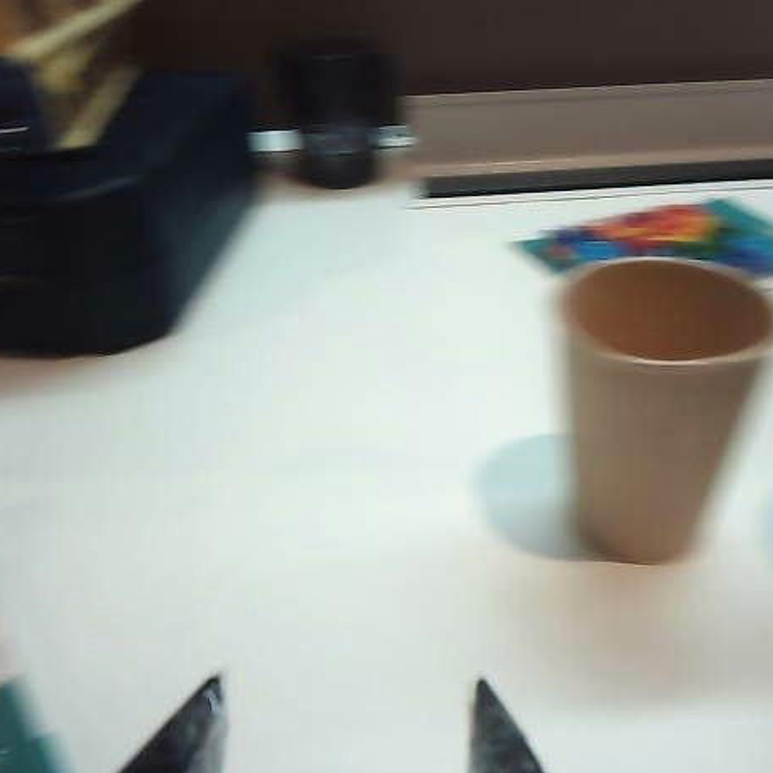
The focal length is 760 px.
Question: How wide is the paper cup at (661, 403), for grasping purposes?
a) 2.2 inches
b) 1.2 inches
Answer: a

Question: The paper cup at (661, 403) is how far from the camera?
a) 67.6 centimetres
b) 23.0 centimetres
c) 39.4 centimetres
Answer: b

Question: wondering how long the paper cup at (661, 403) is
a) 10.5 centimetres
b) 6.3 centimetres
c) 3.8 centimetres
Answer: a

